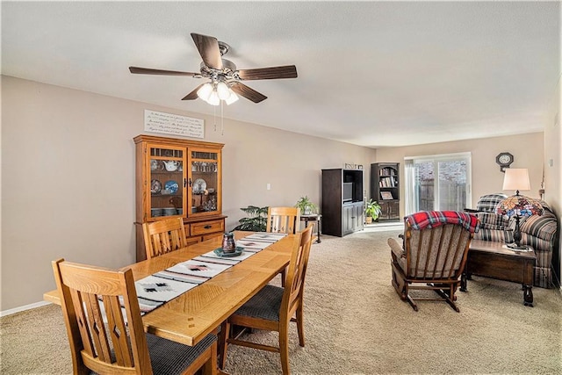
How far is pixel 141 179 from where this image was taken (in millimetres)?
3139

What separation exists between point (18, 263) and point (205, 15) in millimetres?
2951

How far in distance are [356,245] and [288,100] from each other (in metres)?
3.16

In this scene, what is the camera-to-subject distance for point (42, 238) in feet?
8.98

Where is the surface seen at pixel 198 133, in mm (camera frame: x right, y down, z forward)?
(-1241, -801, 3955)

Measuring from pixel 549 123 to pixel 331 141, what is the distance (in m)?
3.79

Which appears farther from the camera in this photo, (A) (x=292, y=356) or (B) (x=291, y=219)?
(B) (x=291, y=219)

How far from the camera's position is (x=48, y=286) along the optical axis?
2.77 meters

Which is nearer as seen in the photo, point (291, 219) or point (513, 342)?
point (513, 342)

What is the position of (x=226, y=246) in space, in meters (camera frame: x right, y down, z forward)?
(-0.40, 0.43, 1.92)

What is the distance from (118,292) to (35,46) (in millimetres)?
2261

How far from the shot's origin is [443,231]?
2.42 metres

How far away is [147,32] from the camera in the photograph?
1.85 meters

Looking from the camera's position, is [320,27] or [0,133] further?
[0,133]

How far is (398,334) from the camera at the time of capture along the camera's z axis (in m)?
2.13

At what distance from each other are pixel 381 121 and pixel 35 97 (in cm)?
463

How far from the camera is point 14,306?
102 inches

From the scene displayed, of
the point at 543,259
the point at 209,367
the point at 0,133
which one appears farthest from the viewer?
the point at 543,259

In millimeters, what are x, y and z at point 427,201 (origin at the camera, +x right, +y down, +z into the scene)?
(4029, 387, 7289)

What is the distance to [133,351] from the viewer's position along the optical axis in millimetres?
977

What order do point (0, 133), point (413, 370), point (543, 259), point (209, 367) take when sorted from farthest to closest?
1. point (543, 259)
2. point (0, 133)
3. point (413, 370)
4. point (209, 367)

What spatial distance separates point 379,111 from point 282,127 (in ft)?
6.12

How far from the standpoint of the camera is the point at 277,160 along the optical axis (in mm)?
5176
